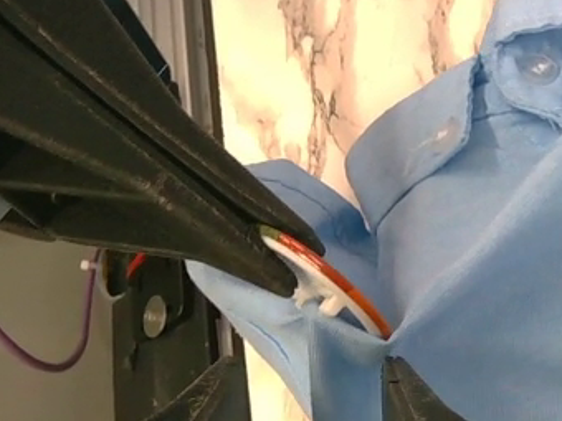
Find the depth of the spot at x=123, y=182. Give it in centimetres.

13.8 cm

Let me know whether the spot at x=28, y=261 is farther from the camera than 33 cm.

yes

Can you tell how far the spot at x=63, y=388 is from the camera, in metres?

0.572 m

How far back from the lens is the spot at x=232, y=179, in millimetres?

142 mm

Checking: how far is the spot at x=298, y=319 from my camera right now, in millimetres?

152 mm

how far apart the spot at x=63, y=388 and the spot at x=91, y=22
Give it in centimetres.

49.9 cm

